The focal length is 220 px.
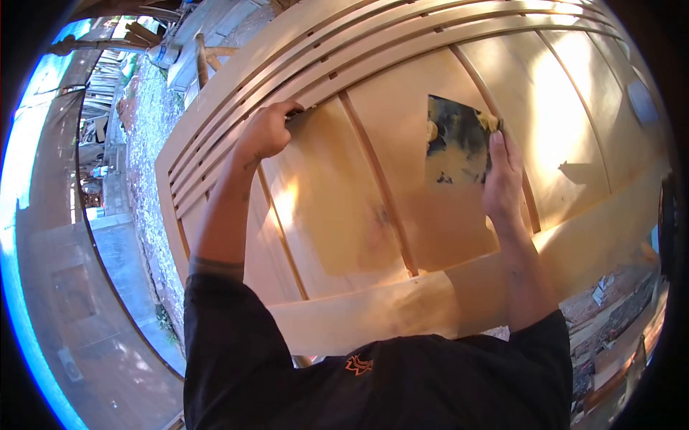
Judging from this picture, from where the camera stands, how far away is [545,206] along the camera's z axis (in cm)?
22.5

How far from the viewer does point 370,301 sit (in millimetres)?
363

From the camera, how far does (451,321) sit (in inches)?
11.88

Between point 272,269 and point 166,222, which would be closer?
point 272,269

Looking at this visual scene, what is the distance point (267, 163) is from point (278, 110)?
160mm

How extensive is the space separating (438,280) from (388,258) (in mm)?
89

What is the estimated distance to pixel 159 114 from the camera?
274.9 cm

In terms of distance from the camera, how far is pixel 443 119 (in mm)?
224

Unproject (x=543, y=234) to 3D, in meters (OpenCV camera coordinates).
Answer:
(0.310, 0.017, 0.225)

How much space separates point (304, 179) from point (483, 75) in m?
0.363

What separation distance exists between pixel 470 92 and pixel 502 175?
161 millimetres

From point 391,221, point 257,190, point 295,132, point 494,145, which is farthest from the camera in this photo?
point 257,190

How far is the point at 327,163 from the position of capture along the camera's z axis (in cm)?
36.5

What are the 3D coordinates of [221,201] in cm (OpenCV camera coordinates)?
(-14.0, -2.6, 23.9)

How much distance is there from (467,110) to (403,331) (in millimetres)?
353

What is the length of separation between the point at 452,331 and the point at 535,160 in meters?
0.309

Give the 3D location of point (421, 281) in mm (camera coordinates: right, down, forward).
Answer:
(128, 90, 317)

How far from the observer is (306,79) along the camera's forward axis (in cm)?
35.5

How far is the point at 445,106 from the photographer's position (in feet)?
0.703

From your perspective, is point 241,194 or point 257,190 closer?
point 241,194

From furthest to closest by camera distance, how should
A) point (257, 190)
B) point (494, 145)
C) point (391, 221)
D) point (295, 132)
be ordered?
1. point (257, 190)
2. point (295, 132)
3. point (391, 221)
4. point (494, 145)

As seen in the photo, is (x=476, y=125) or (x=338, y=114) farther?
(x=338, y=114)

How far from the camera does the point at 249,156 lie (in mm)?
243
